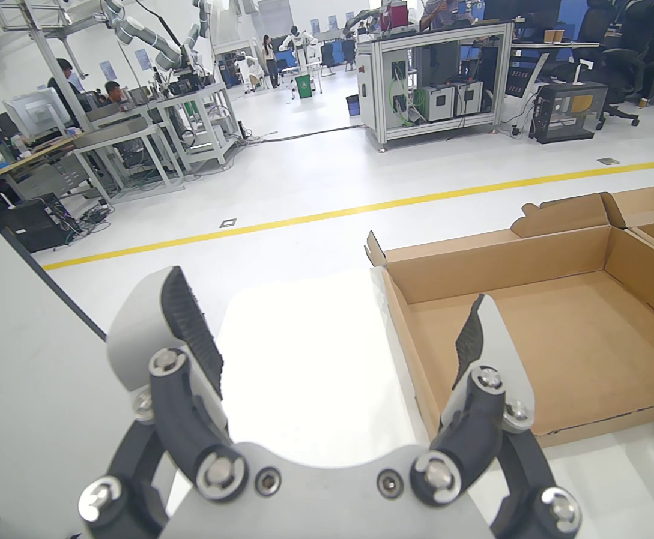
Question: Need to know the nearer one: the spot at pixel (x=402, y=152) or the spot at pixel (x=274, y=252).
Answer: the spot at pixel (x=274, y=252)

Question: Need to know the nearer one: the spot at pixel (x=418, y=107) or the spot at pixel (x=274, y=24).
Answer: the spot at pixel (x=418, y=107)

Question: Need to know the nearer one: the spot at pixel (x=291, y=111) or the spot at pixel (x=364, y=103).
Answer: the spot at pixel (x=364, y=103)

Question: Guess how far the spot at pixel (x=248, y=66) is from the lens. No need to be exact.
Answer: 590 centimetres

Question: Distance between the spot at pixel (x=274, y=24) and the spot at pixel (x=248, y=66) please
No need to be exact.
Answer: 93 centimetres

